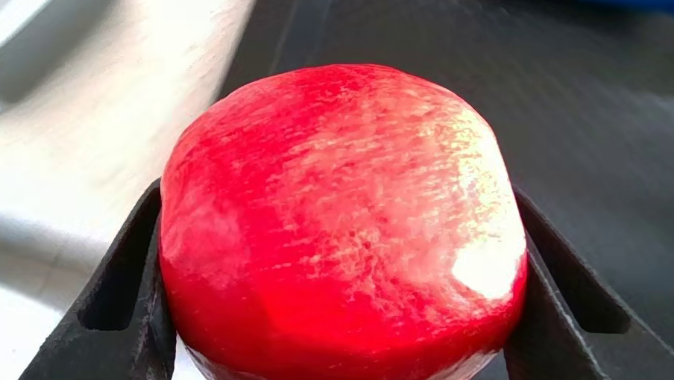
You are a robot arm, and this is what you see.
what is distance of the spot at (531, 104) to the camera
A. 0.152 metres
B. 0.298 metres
B
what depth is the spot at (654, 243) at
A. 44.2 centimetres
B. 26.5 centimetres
B
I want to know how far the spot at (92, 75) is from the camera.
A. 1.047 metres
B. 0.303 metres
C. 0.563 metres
B
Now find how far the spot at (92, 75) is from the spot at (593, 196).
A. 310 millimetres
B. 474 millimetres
A
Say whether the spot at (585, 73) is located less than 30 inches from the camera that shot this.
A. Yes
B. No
A
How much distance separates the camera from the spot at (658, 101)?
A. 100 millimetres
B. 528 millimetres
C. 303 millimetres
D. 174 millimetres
C
